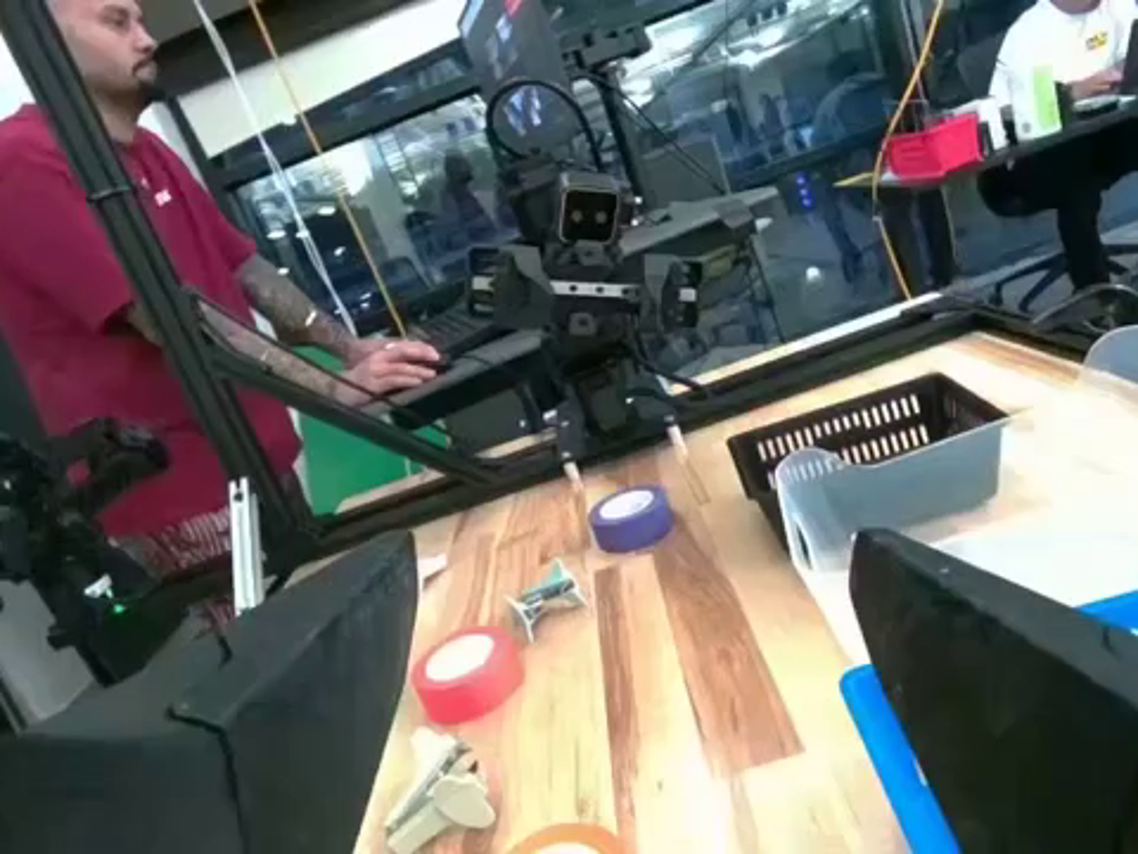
(1) To get to the black basket @ (873,428), what vertical direction in the photo does the tape need to move in?
Solution: up
(2) From the viewpoint of the camera, is the black basket @ (873,428) to the right or left of the tape?
Solution: right
(3) With an aperture of 15 cm, is the gripper too narrow for the tape? (yes/no)
Solution: no
